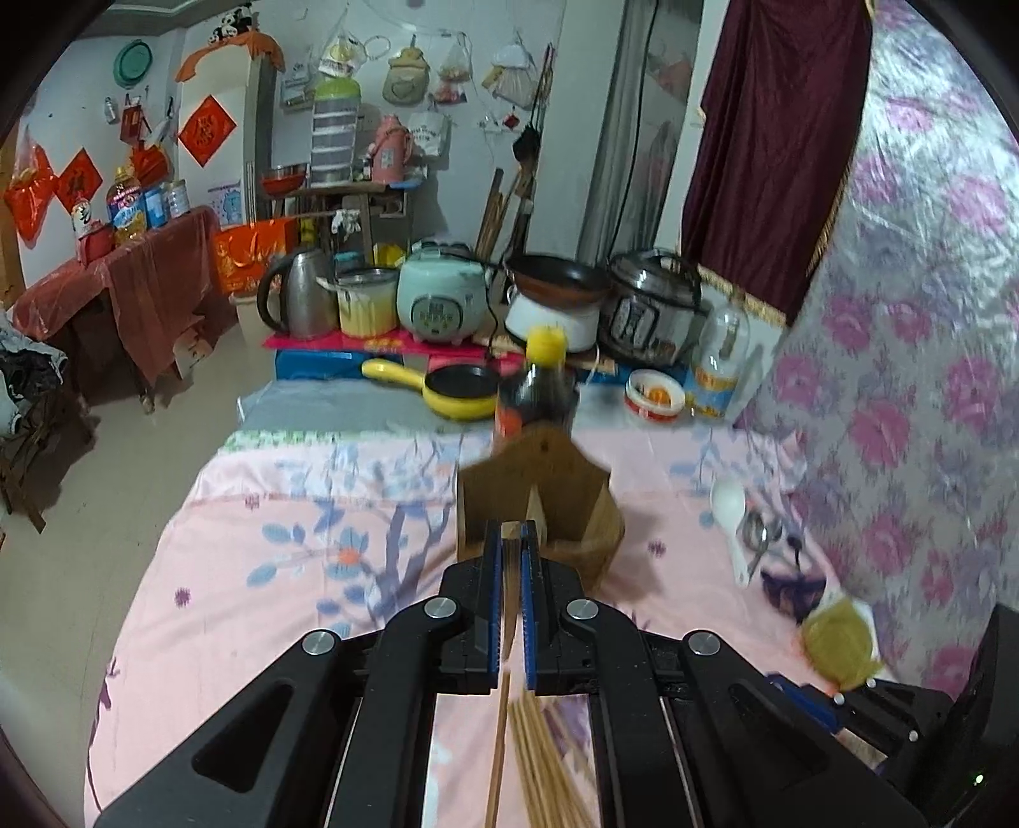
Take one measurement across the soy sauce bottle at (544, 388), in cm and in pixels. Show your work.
Physical span ≈ 7.0 cm
Edges: (499, 386), (578, 390)
Span in pixels = √((578 − 499)² + (390 − 386)²) = 79 px
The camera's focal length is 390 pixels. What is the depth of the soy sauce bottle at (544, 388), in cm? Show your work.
Distance from the camera = focal length × physical span / span in pixels = 390 × 7.0 / 79 = 34.6 cm
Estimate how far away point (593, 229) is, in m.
2.007
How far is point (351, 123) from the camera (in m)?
1.357
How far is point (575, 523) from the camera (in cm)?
39.3
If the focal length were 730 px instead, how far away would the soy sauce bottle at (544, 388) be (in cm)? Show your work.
Distance from the camera = focal length × physical span / span in pixels = 730 × 7.0 / 79 = 64.7 cm
